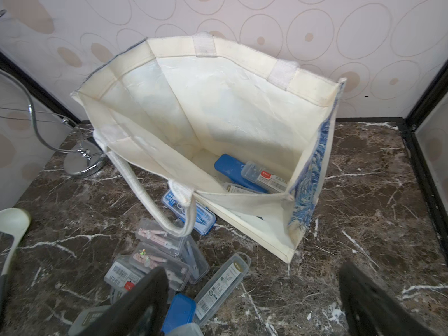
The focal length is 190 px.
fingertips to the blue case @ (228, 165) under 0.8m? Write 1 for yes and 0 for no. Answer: 1
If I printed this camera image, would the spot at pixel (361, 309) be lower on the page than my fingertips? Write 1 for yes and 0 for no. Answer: 1
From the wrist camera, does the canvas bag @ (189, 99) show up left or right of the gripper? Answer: left
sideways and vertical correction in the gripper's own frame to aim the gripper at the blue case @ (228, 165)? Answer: left 0.066m / down 0.124m
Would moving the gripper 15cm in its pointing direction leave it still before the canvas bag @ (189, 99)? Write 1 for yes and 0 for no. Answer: 1
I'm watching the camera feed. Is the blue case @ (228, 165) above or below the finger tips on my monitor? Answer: above
